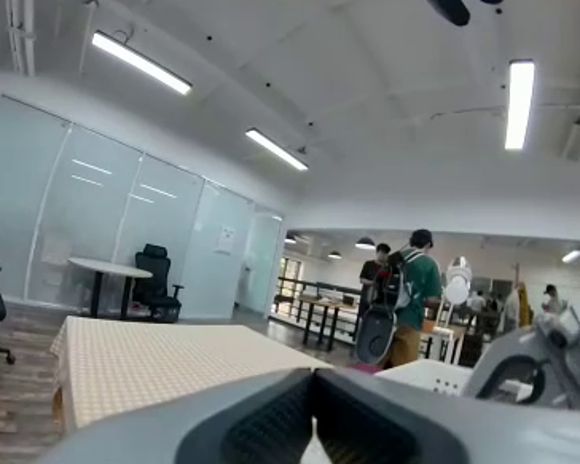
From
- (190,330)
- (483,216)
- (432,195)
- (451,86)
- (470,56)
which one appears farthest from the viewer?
(432,195)

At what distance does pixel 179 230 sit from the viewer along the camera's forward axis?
349.3 centimetres

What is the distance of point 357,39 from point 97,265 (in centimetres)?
375.5

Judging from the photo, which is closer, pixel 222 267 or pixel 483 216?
pixel 483 216

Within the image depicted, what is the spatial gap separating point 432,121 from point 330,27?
2030mm

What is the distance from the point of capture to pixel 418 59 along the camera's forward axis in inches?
88.42

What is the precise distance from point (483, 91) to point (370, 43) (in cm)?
152.6

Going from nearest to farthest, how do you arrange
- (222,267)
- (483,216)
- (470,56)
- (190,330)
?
(190,330) < (470,56) < (483,216) < (222,267)

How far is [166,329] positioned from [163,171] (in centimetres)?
303.3

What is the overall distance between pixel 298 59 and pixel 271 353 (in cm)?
322.6

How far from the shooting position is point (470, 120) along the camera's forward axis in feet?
9.040

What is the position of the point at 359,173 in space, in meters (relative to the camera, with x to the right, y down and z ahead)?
(1.277, -1.109, 4.308)

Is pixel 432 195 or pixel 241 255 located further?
pixel 241 255

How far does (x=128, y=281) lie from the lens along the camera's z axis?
2.497 m

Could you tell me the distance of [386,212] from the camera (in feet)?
12.487

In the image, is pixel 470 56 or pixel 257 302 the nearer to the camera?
pixel 470 56

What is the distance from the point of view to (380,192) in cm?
396.2

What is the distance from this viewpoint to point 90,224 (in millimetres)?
2607

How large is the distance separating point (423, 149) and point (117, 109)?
4689mm

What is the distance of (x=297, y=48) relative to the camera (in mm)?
2543

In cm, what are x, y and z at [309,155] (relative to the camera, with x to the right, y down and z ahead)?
(38.6, -152.9, 468.1)

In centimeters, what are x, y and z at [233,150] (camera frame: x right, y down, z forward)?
(-101.2, -145.3, 416.8)

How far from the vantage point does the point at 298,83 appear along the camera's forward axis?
10.244 ft
